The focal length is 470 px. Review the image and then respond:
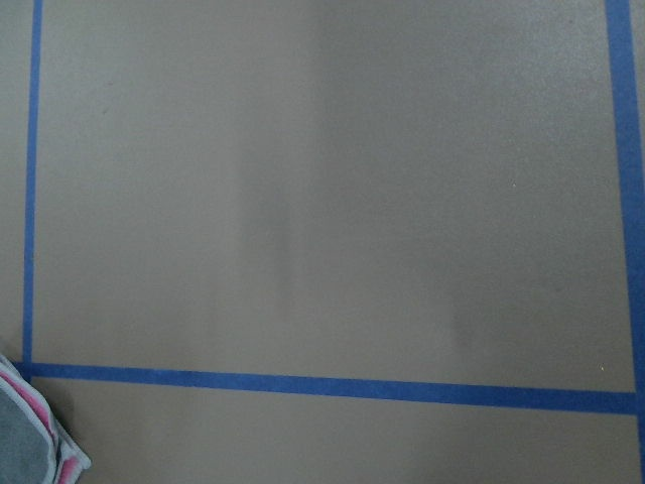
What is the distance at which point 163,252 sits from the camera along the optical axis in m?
0.31

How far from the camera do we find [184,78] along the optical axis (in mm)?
317

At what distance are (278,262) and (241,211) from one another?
42 mm

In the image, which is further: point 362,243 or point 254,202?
point 254,202

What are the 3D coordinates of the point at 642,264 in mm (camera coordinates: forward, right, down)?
(214, 148, 11)

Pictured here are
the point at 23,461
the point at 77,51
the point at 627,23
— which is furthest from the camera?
the point at 77,51

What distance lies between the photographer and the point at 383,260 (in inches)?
10.16

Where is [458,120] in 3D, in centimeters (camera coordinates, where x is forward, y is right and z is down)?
(24.9, 7.3, -6.4)

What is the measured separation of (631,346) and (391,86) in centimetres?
17.8

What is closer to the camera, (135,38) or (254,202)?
(254,202)

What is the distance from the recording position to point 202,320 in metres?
0.30

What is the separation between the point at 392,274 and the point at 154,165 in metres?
0.18

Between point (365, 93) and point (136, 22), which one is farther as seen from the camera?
point (136, 22)

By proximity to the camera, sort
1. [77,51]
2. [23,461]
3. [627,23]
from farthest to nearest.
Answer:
1. [77,51]
2. [23,461]
3. [627,23]

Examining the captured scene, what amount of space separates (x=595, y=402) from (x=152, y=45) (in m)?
0.35

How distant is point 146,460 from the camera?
0.997 ft

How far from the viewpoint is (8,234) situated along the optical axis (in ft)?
1.21

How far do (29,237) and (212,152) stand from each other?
17.3cm

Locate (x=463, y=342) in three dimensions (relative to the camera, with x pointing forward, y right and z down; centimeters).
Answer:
(23.9, 7.2, 5.3)

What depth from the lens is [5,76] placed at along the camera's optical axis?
0.39m

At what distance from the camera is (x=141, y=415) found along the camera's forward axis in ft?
1.01

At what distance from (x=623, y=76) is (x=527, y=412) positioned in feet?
0.56

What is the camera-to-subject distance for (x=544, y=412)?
224mm
